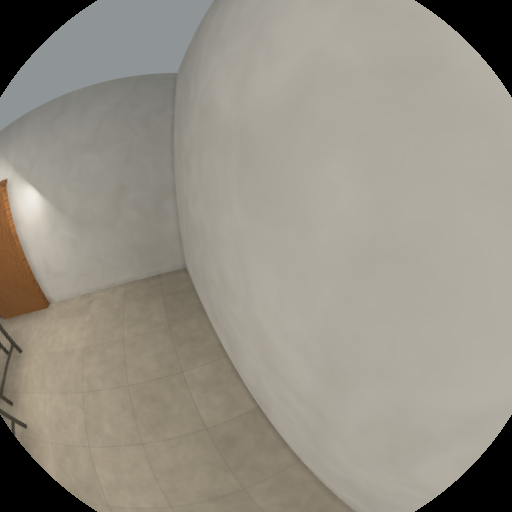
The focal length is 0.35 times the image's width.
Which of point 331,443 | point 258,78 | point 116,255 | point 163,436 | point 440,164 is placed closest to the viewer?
point 440,164

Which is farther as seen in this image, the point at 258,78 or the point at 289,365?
the point at 289,365

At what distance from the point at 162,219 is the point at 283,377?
2429 millimetres

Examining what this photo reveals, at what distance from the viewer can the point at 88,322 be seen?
5.156 ft

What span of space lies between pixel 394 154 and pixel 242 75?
1.761ft

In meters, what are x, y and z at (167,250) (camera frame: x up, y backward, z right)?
(0.084, -2.544, -1.349)

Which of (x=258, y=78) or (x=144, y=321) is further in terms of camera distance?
(x=144, y=321)

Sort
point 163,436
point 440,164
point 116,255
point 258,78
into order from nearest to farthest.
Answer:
point 440,164 → point 258,78 → point 163,436 → point 116,255

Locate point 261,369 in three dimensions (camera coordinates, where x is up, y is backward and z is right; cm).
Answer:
(-59.0, -81.8, 2.9)

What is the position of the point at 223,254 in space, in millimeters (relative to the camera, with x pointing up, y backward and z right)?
(7, -874, -158)

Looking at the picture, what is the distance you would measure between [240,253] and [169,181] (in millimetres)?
2055

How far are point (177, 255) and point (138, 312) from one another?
108.9 cm

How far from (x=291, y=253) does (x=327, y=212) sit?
14.5cm

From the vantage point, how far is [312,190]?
314mm

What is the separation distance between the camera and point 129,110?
52.46 inches

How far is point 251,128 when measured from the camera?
422 millimetres

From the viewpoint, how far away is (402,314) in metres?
0.20

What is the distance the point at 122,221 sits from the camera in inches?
77.98

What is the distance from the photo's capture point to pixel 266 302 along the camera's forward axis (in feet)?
1.93

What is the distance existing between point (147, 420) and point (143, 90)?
3.50m

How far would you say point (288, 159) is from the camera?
0.34m

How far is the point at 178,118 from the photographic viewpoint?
1.41 m

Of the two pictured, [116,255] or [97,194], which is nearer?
[97,194]
